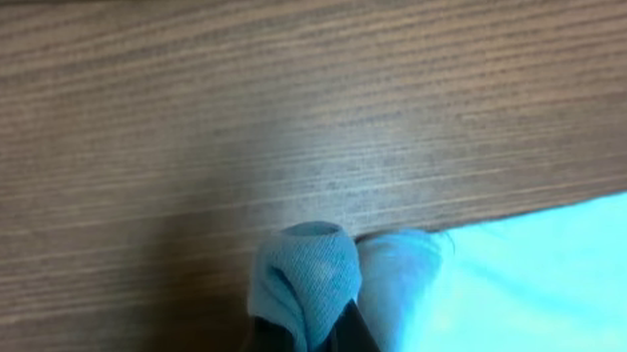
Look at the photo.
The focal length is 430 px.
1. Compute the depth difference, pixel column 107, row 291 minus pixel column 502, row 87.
Just about -0.037 metres.
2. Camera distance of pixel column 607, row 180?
It's roughly 0.250 metres from the lens.
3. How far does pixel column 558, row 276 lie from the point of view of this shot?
It's roughly 0.239 metres from the lens.
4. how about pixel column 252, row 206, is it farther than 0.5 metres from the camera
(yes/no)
No
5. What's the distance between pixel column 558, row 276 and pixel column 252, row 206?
Straight line: 0.171 metres.
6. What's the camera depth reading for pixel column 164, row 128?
About 0.229 metres from the camera.
